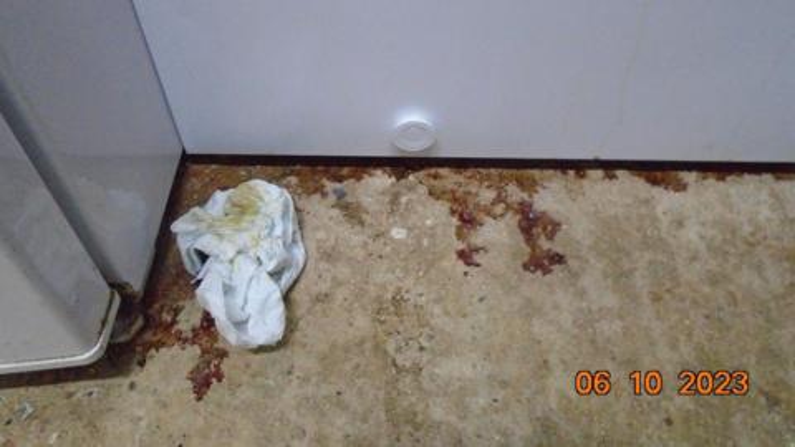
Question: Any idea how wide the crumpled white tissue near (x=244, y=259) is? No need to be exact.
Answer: 14 cm

